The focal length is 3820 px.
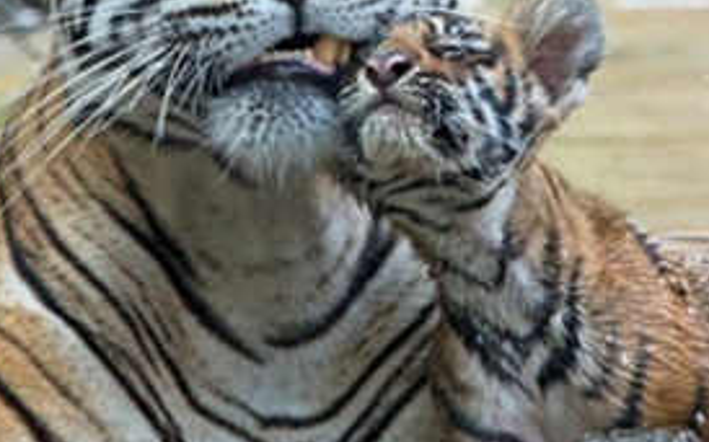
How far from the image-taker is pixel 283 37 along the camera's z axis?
5667mm

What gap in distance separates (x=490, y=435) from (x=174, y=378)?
1.80 ft

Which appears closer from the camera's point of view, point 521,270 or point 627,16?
point 521,270

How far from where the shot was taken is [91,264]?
6248 millimetres

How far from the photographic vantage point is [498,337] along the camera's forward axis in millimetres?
5928

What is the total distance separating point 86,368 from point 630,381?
90 centimetres

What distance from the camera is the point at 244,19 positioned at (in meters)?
5.69

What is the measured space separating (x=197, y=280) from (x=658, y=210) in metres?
3.19

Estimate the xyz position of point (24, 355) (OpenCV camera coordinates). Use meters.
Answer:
(-0.54, 0.22, 6.24)

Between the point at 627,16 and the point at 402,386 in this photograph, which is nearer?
the point at 402,386

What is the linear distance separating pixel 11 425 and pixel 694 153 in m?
4.25

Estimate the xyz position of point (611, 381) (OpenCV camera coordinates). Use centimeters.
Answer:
(40, 25, 592)

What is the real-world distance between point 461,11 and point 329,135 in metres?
0.37

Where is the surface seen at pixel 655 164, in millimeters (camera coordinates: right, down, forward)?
(788, -149, 9981)

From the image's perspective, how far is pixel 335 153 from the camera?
5.76 meters

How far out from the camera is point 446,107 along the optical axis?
18.8ft

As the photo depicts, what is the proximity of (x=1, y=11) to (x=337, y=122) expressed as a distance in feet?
26.4

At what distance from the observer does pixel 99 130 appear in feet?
20.1

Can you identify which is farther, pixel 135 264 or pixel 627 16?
pixel 627 16

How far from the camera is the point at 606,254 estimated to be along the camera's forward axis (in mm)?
6108

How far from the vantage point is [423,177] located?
227 inches
